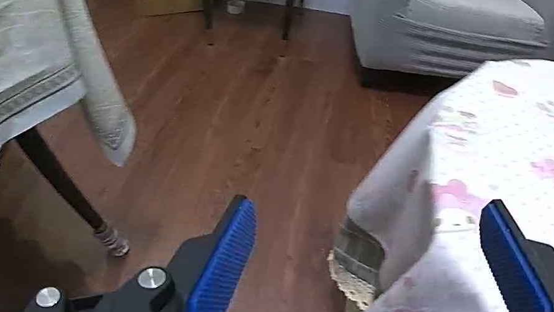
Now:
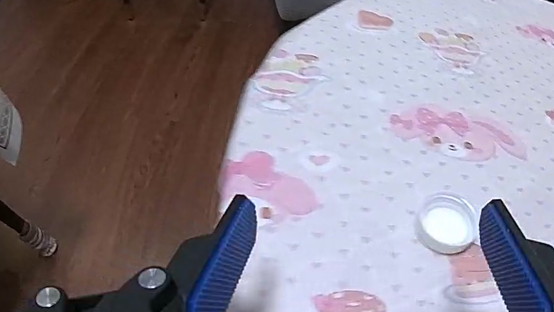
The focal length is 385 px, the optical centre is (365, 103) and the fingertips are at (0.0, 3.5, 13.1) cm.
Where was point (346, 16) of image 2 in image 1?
[484, 84]
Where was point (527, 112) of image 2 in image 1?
out of view
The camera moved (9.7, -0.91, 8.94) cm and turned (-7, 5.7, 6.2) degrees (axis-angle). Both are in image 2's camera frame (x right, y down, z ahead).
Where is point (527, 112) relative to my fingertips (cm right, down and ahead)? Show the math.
Match in image 1: out of view, so can't triangulate
Estimated depth ≈ 25.4 cm
Right of the camera ≈ 11.4 cm
Down from the camera ≈ 0.6 cm
From the fingertips = (right, down, depth) - fingertips = (11.4, 0.6, 25.4) - (0.0, 3.5, 13.1) = (11.4, -2.9, 12.3) cm
Between the fingers? no
